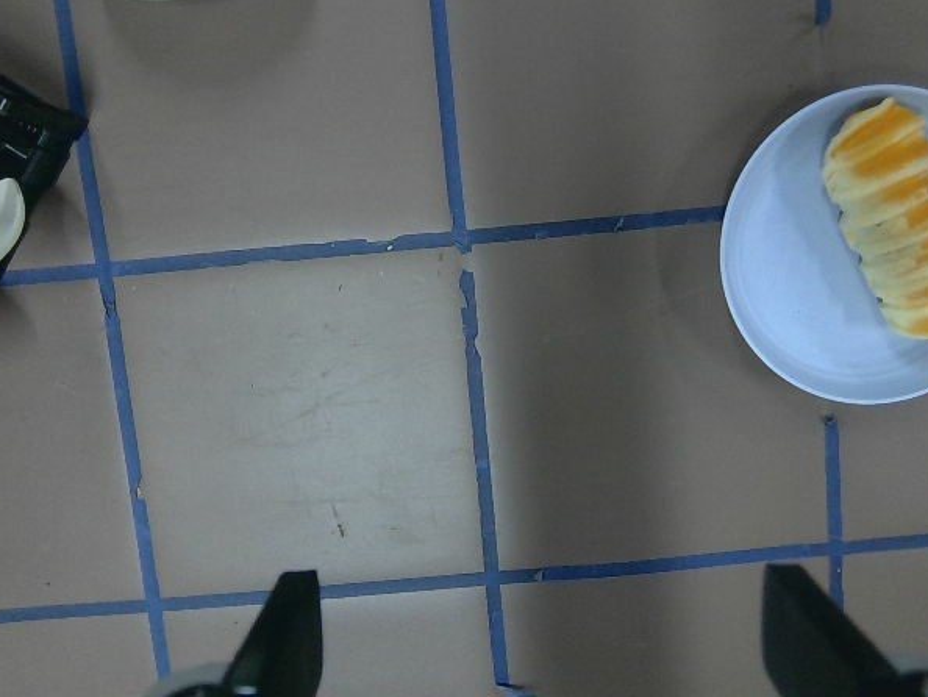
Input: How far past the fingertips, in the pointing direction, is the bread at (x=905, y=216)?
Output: 28.3 cm.
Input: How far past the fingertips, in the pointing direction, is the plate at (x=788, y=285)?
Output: 32.8 cm.
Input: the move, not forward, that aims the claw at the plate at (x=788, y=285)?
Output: Right 18.9 cm / up 4.7 cm.
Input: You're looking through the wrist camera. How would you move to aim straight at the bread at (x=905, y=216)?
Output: Right 23.9 cm / up 9.1 cm.
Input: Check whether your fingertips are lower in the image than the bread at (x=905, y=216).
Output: Yes.
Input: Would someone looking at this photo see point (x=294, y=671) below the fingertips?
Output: Yes.
